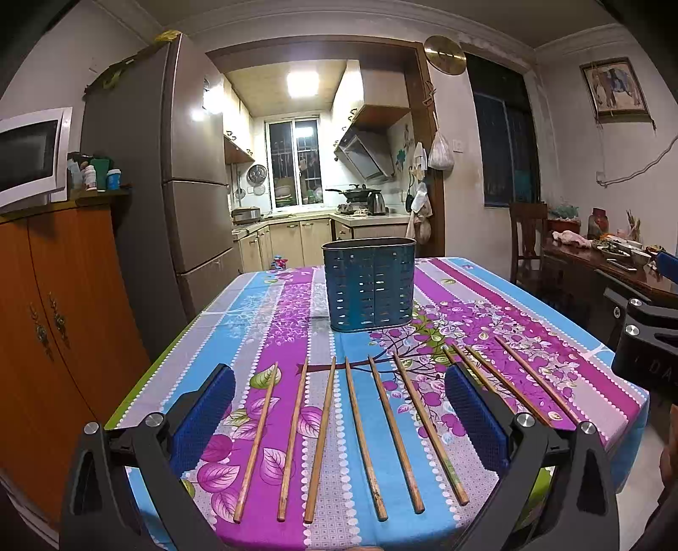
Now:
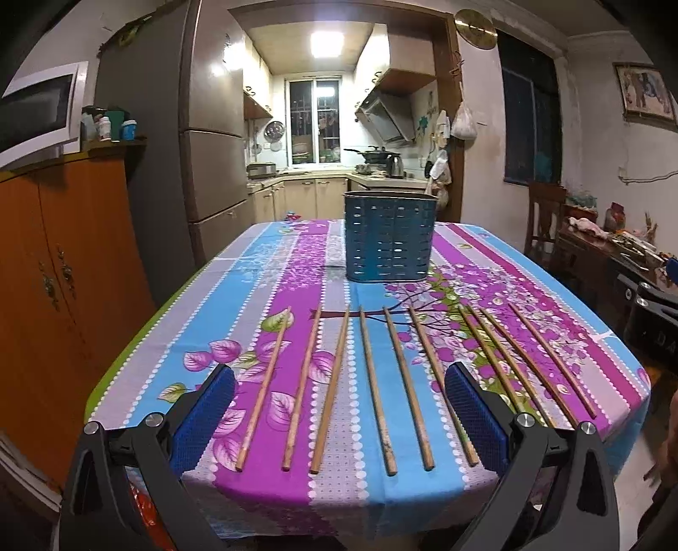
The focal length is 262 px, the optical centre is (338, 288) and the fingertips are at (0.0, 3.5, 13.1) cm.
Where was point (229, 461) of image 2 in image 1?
[227, 513]
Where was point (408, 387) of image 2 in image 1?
[395, 436]
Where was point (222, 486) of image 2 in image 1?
[222, 536]
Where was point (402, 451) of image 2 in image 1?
[392, 498]
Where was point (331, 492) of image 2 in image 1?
[325, 539]
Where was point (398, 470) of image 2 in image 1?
[388, 516]
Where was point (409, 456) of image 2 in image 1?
[399, 502]
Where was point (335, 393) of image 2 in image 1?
[324, 447]
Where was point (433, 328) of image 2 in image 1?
[418, 373]
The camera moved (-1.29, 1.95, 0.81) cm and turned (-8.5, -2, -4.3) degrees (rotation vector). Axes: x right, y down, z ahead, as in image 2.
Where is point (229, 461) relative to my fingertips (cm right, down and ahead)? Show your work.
Same point in image 1: (227, 513)
Lens distortion: too large to triangulate
Depth: about 16.3 cm
Right of the camera: about -8.7 cm
Down from the camera: about 13.9 cm
Offset = (right, down, depth) - fingertips = (-8.7, 13.9, 16.3) - (0.0, 3.5, 13.1) = (-8.7, 10.4, 3.2) cm
Between the fingers? no
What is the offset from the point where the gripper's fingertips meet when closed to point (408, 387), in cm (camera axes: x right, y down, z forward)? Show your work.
Same point in image 1: (395, 436)
Lens distortion: large, but it mostly cancels out here
Without the rotation = (395, 436) rotated by (8.5, 2, 4.3) degrees = (391, 393)
Disparity in x = 391 - 408 = -17 px
Pixels from centre = 391 - 338 = 53 px
Depth = (focal length * move right - pixels from centre * move ahead) / disparity = (262 * (-1.29) - 53 * 0.81) / (-17) = (-337.98 - 42.93) / (-17) = -380.91 / (-17) = 22.4 cm
Right of the camera: about 6.5 cm
Down from the camera: about 9.2 cm
Offset = (right, down, depth) - fingertips = (6.5, 9.2, 22.4) - (0.0, 3.5, 13.1) = (6.5, 5.7, 9.3) cm
Between the fingers? no
